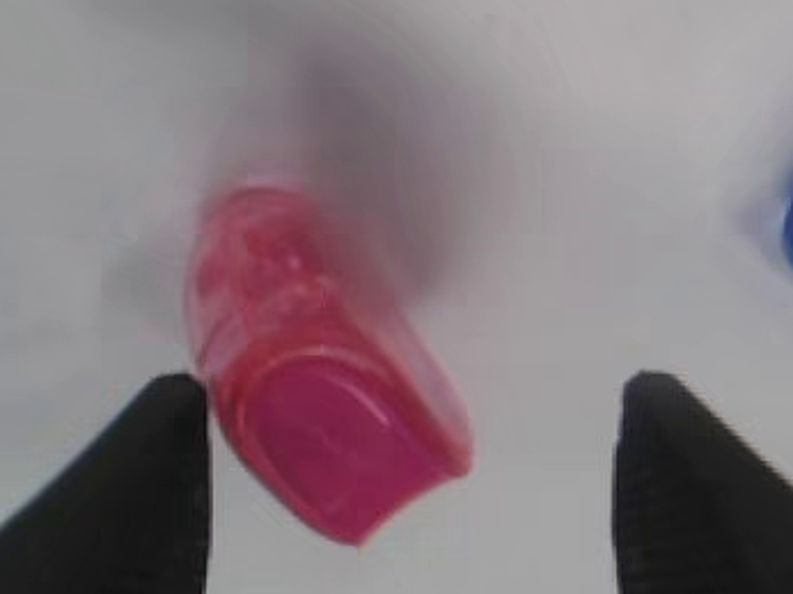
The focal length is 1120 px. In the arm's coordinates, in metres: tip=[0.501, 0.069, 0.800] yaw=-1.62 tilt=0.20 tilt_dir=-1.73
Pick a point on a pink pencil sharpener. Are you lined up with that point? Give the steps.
Pink pencil sharpener: pixel (315, 400)
Spot straight below the gripper: (418, 457)
Offset right in the image ≈ -0.010 m
Offset up in the image ≈ 0.009 m
Image right, in the arm's axes = (cos(yaw), sin(yaw)) = (cos(-1.62), sin(-1.62)) = (-0.049, -0.999)
Image up, in the arm's axes = (-sin(yaw), cos(yaw)) = (0.999, -0.049)
Move = offset right * image right + offset up * image up = -0.010 * (-0.049, -0.999) + 0.009 * (0.999, -0.049) = (0.009, 0.010) m
Goal = tip + move = (0.501, 0.069) + (0.009, 0.010) = (0.510, 0.079) m
Distance to move = sqrt(0.009^2 + 0.010^2) = 0.013 m
Lined up (within 0.02 m)? 0.013 < 0.02, so yes
